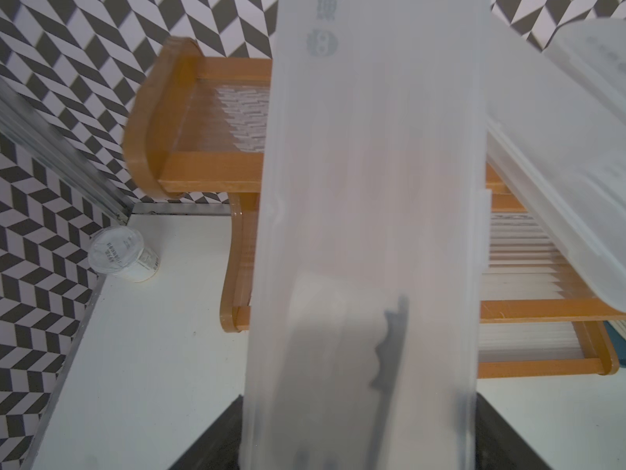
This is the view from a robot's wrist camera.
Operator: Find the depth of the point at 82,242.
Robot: 48.8cm.
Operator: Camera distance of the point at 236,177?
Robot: 14.7cm.
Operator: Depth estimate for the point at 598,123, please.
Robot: 13.7cm.
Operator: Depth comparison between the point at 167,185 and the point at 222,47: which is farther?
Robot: The point at 222,47.
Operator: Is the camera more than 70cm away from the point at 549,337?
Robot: Nope.
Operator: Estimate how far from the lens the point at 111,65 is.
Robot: 34.0cm.
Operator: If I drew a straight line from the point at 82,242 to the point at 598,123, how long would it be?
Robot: 65.2cm.
